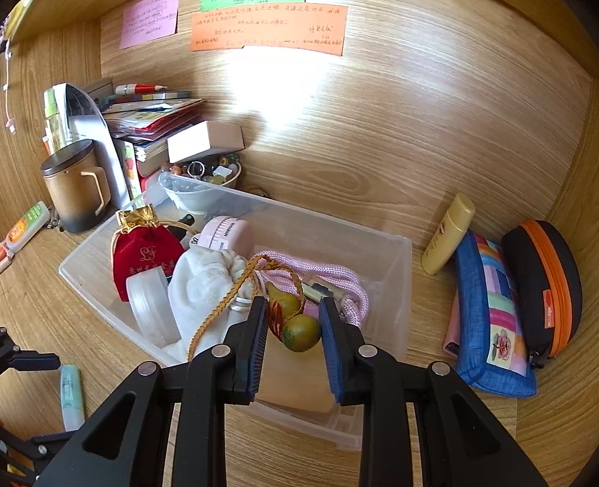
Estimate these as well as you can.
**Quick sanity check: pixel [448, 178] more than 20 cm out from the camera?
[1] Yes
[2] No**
[1]

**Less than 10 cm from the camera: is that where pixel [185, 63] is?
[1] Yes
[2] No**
[2]

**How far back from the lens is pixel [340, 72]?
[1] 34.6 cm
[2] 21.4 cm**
[2]

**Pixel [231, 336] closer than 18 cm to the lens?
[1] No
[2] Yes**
[2]

